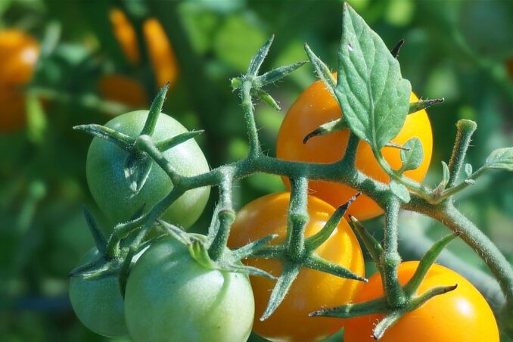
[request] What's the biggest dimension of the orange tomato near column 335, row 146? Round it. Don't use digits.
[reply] three centimetres
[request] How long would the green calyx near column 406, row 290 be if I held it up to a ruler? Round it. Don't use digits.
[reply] three centimetres
